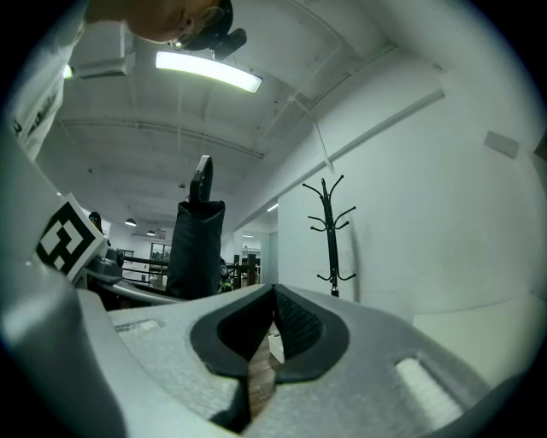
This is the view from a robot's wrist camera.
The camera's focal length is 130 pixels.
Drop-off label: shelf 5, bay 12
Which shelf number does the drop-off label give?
5

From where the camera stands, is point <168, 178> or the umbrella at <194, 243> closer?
umbrella at <194, 243>

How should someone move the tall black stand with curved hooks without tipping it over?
Grip its central pole and keep it upright while moving it slowly.

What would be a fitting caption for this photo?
Gripper's view of a white-walled room

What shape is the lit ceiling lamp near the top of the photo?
Long, narrow strip

